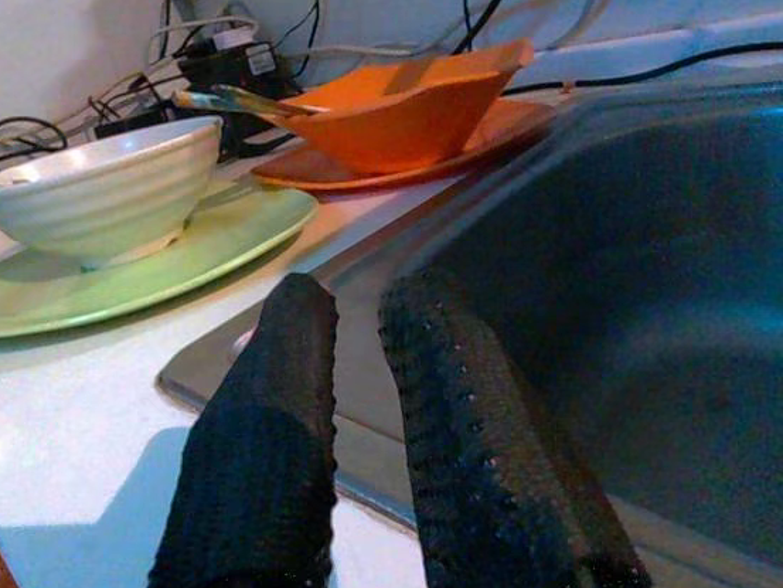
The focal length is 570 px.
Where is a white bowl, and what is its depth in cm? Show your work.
Pixel: (105, 203)
Edge pixels: (2, 231), (211, 174)
Size in pixels = sqrt((211 - 2)^2 + (231 - 174)^2) = 217 px
Physical size ≈ 12.1 cm
Distance from the camera = focal length * physical size / size in pixels = 570 * 12.1 / 217 = 31.8 cm
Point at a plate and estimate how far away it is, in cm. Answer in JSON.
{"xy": [33, 292], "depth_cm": 32.9}
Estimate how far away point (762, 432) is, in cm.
33.4
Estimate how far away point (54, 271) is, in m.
0.360
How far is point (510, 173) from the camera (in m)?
0.338
